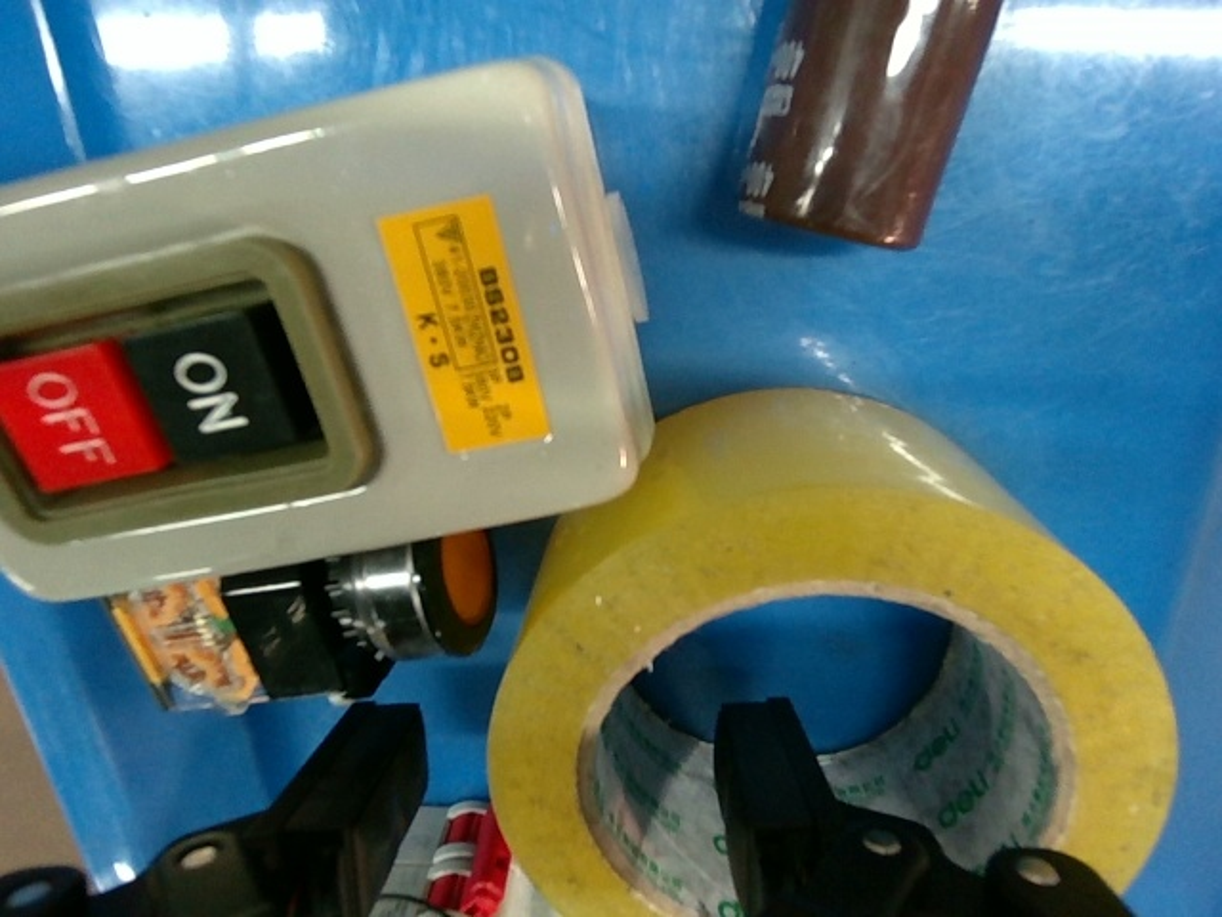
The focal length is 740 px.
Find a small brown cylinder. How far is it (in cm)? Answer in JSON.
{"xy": [858, 117], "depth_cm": 10.3}
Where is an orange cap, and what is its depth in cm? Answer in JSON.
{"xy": [390, 597], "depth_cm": 12.8}
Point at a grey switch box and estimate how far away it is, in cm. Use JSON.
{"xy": [287, 327], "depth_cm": 9.1}
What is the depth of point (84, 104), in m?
0.130
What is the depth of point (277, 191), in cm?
8.7
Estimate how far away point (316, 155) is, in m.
0.085
